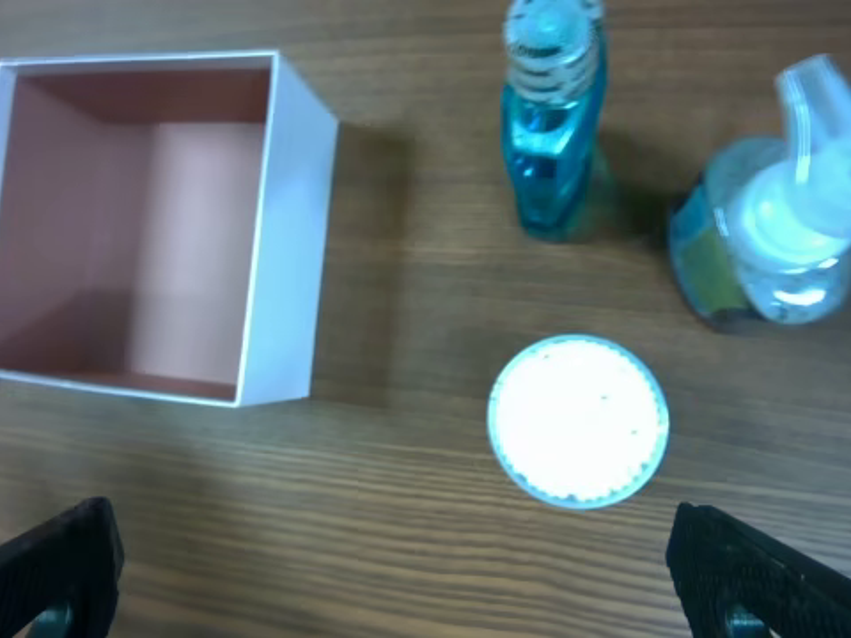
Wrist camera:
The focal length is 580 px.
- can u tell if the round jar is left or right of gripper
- right
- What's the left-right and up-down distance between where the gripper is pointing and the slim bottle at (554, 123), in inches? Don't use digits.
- right by two inches / up by two inches
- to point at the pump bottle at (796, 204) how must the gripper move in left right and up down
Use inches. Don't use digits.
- right by five inches / up by one inch
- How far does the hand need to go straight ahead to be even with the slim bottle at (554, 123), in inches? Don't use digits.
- six inches
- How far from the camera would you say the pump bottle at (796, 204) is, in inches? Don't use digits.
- seven inches
